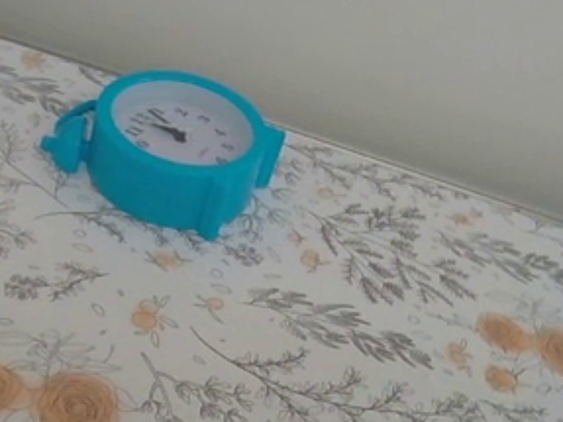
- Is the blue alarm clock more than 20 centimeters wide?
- No
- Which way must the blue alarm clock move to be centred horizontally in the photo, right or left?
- Right
